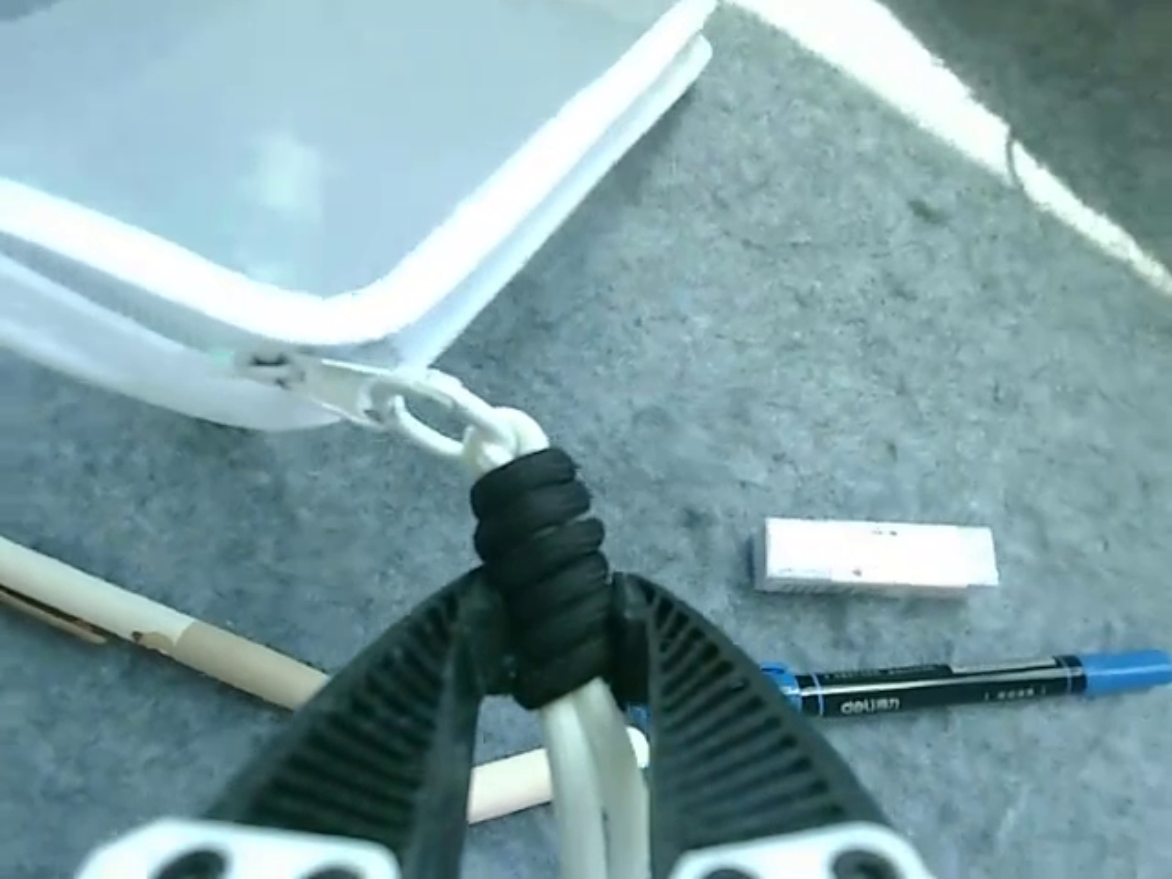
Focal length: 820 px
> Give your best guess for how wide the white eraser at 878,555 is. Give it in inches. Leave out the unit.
0.7
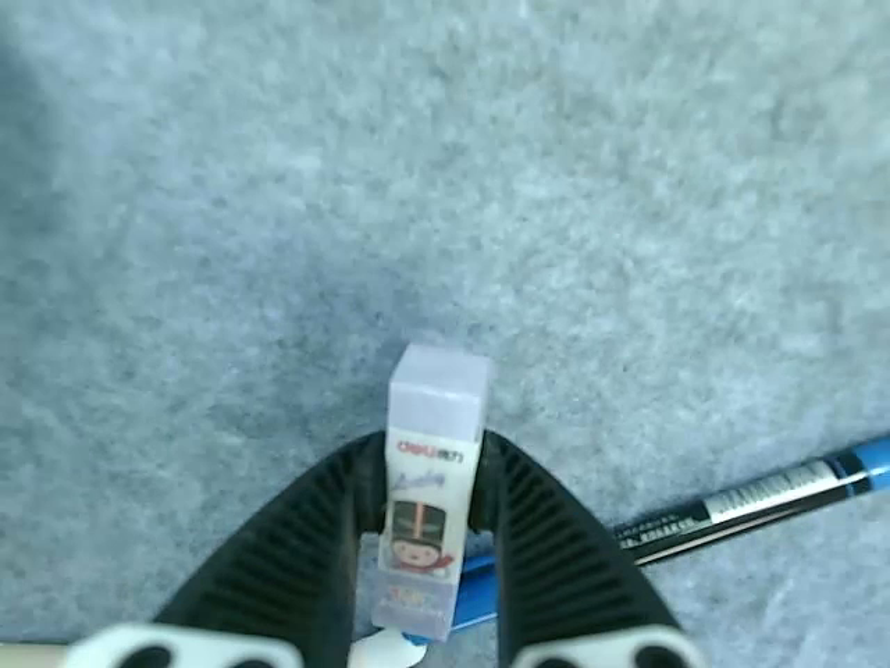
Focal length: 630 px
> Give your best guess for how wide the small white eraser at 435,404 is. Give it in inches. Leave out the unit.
0.6
